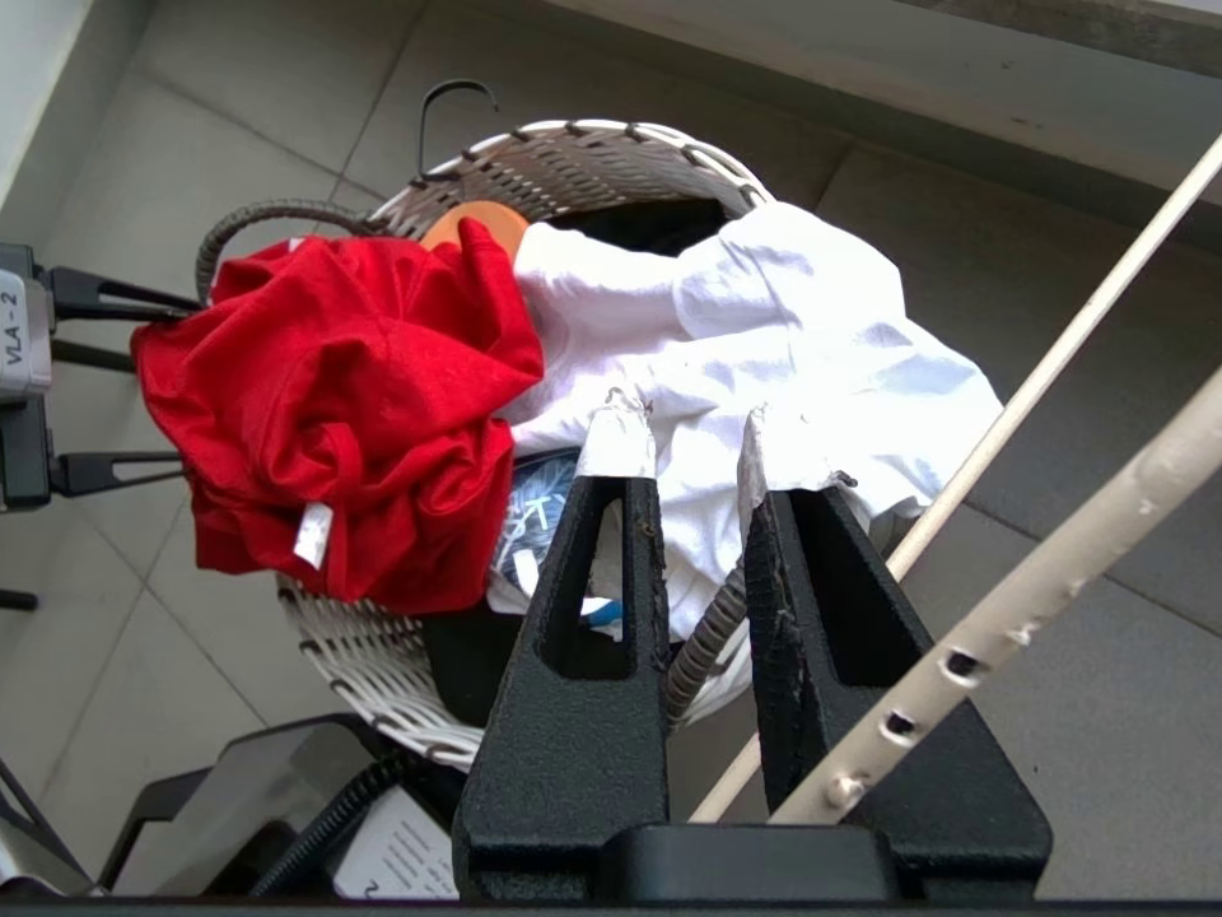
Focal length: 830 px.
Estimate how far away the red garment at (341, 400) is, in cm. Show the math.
True size ≈ 17.8 cm
Edge pixels: (325, 239), (362, 598)
Size in the image = √((362 − 325)² + (598 − 239)²) = 361 px
Depth = focal length × true size / size in the image = 830 × 17.8 / 361 = 40.9 cm
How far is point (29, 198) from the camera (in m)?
1.306
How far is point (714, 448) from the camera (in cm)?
34.0
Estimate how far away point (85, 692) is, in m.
1.144
